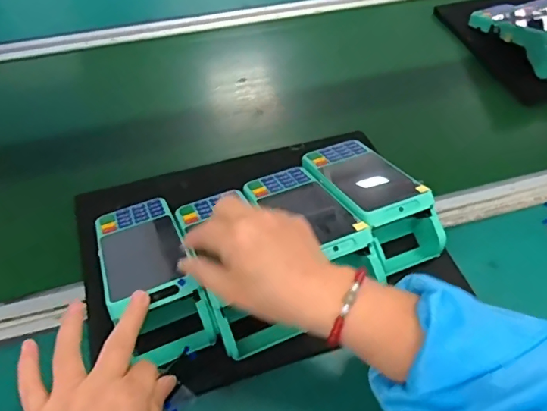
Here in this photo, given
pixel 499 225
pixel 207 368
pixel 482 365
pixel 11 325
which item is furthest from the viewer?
pixel 499 225

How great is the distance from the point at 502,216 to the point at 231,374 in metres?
0.33

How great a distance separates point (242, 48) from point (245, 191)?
368 millimetres

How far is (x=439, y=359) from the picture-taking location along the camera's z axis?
28.3 cm

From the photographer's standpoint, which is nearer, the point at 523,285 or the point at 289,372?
the point at 289,372

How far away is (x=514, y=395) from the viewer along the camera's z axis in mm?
278

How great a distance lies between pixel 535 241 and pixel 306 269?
301 mm

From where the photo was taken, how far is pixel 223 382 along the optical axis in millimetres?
392

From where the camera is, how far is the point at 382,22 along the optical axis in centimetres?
79.4

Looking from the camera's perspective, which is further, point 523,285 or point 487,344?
point 523,285

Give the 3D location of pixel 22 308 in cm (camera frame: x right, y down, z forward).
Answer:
(-23.8, 9.7, 44.7)

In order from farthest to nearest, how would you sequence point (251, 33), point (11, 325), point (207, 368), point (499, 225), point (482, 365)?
1. point (251, 33)
2. point (499, 225)
3. point (11, 325)
4. point (207, 368)
5. point (482, 365)

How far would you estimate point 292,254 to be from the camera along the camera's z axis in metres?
0.33

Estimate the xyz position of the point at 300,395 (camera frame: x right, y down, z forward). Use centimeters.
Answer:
(2.4, 16.7, 41.4)

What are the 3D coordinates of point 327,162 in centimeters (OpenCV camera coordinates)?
(6.0, -4.7, 51.9)

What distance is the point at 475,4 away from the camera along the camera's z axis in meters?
0.78

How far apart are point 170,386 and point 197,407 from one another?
4.6cm

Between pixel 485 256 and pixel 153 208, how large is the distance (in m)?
0.34

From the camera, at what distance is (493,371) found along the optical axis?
0.29 metres

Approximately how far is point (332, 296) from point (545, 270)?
280mm

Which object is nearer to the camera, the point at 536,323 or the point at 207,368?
the point at 536,323

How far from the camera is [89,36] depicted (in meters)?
0.73

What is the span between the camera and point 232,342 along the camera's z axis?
15.11 inches
